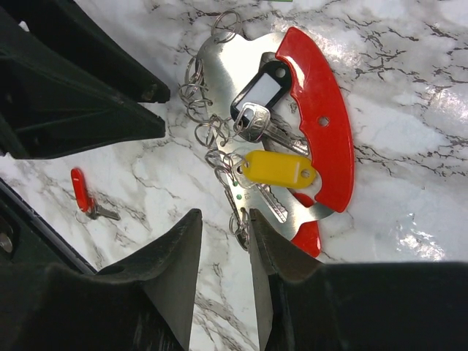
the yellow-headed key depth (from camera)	19.2 centimeters.
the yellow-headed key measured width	2.1 centimeters.
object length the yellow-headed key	5.0 centimeters.
